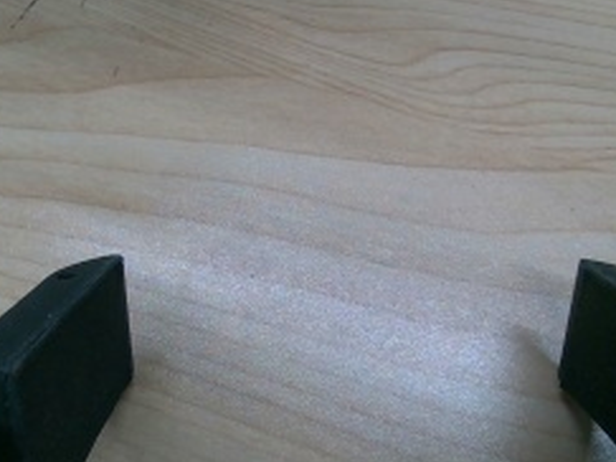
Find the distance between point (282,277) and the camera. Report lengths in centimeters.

14.2

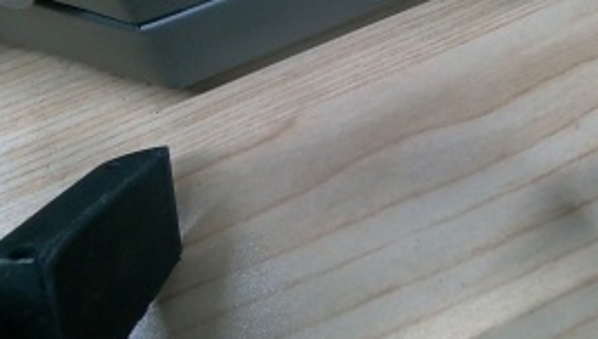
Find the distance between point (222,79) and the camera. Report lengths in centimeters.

13.1

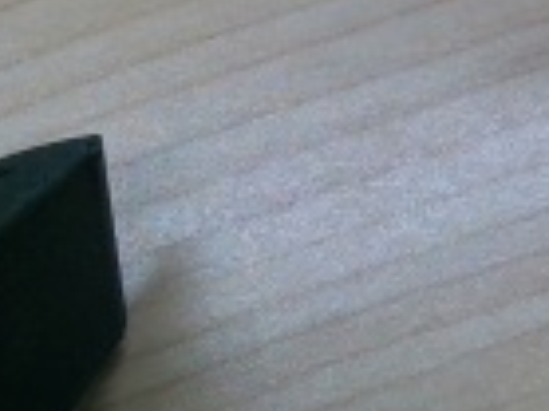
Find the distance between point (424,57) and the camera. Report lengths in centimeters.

12.6

